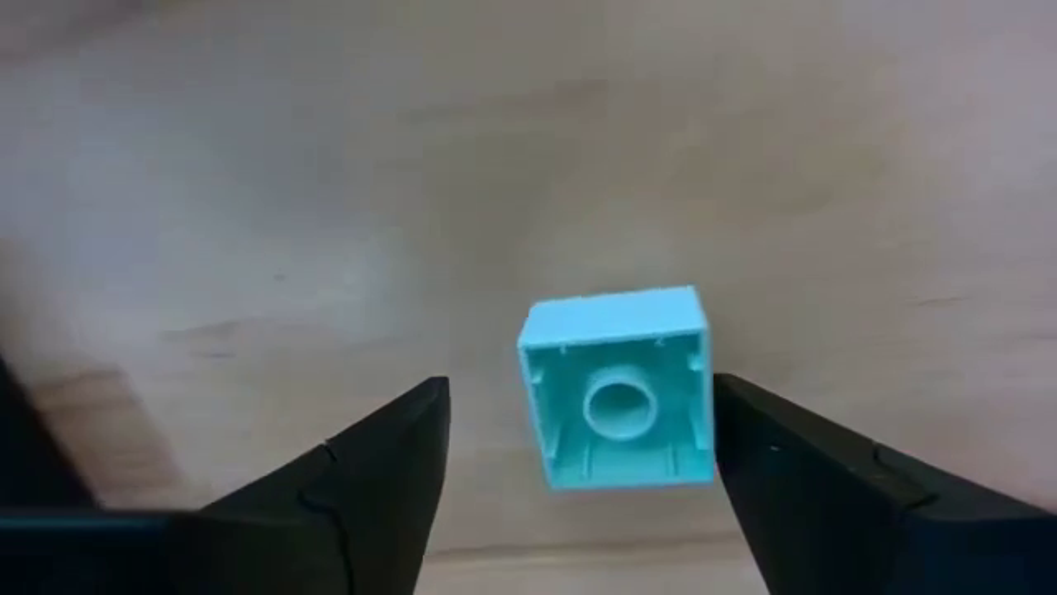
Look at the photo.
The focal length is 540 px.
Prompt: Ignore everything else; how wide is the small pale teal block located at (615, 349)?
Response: 1.2 inches.

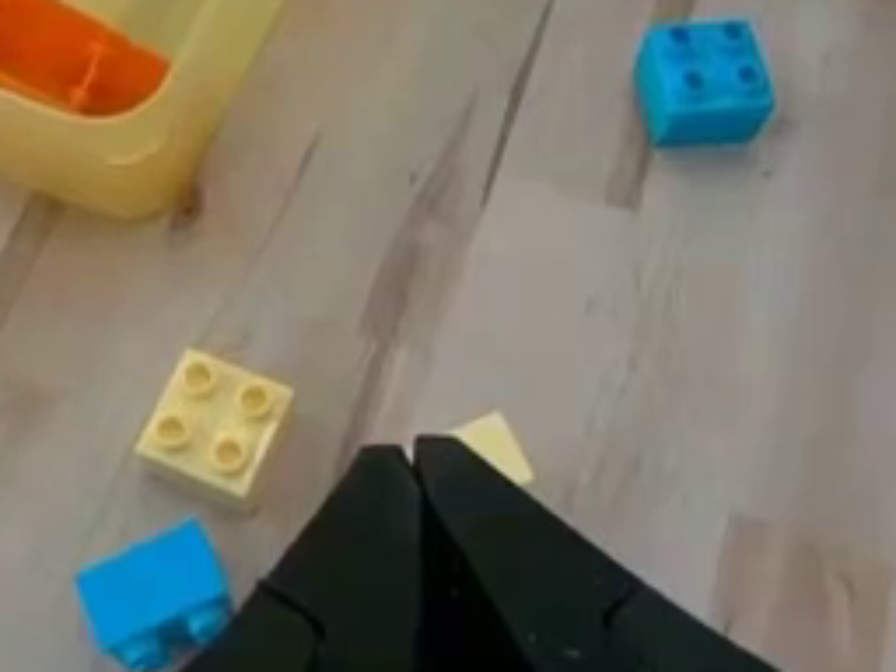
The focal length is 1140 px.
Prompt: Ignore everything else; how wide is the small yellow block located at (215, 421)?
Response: 1.2 inches.

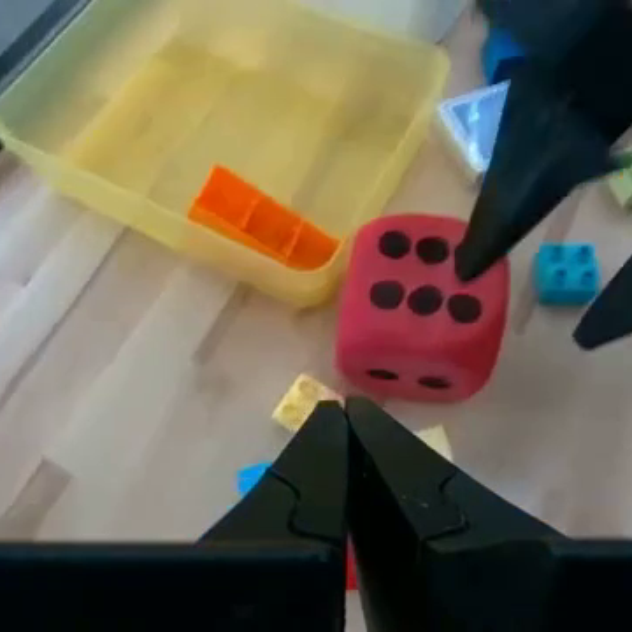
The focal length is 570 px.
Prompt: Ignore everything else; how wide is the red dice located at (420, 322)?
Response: 3.1 inches.

